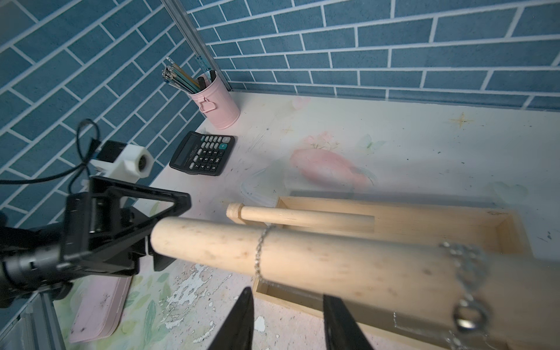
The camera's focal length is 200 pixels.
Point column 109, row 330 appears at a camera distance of 0.35 m.
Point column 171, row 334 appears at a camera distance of 0.33 m.
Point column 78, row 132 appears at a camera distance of 0.46 m.
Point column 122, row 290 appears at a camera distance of 0.39 m.
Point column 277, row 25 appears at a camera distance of 0.45 m.
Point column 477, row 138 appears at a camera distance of 0.32 m.
